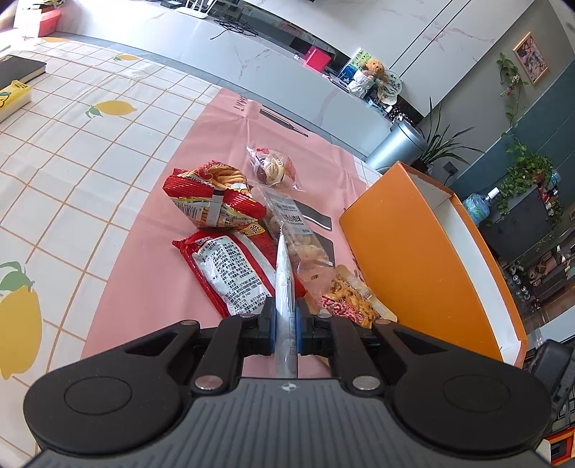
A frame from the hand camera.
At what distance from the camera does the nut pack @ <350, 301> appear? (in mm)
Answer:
237mm
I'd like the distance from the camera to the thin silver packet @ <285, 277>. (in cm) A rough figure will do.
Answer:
13cm
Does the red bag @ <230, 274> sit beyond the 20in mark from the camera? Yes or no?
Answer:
no
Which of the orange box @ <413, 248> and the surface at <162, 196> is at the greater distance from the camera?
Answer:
the orange box @ <413, 248>
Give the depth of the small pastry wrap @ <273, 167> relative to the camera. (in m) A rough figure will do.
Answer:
0.30m
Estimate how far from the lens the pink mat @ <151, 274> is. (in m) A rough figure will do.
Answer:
0.18m
